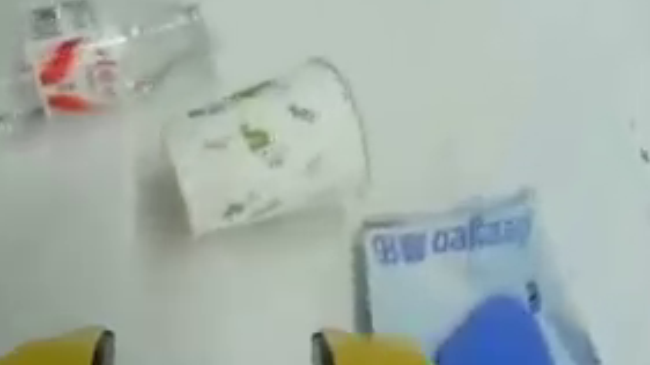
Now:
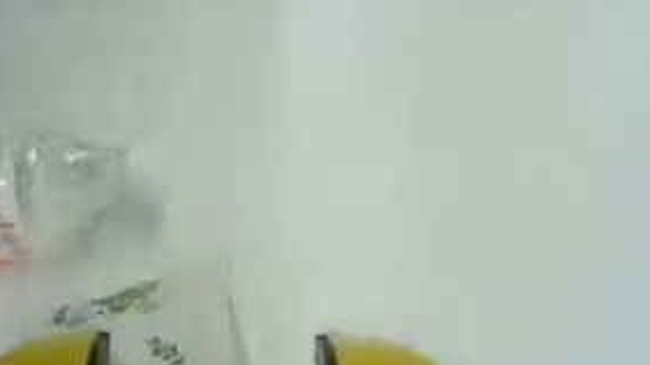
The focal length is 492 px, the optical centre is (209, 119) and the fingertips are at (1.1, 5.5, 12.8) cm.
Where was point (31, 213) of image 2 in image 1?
[129, 53]
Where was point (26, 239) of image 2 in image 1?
[120, 79]
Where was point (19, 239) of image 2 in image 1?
[116, 78]
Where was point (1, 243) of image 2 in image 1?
[98, 84]
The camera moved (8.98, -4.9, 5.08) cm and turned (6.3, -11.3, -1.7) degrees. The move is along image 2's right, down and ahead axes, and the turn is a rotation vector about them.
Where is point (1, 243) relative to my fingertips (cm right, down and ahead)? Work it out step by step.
Same point in image 1: (98, 84)
Lens distortion: too large to triangulate
Depth by eye: about 20.9 cm
Right of the camera: about -9.7 cm
Down from the camera: about 5.8 cm
Offset = (right, down, depth) - fingertips = (-9.7, 5.8, 20.9) - (1.1, 5.5, 12.8) = (-10.8, 0.3, 8.1) cm
Between the fingers? no
